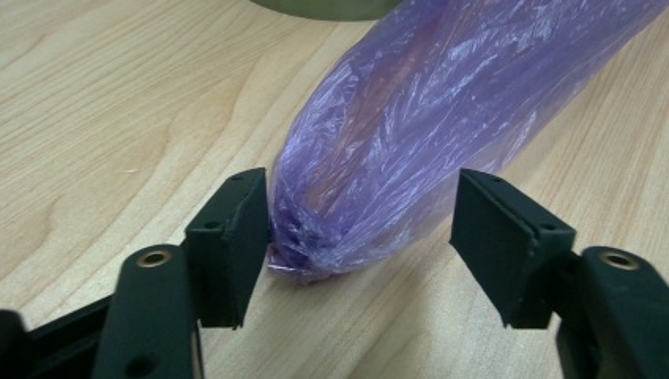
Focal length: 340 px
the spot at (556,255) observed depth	70 mm.
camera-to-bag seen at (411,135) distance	128 mm.
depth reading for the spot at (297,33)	186 mm.
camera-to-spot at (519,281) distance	73 mm.
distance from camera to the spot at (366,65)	154 mm.
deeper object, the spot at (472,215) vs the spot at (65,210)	The spot at (65,210).
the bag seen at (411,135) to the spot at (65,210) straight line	131 mm.
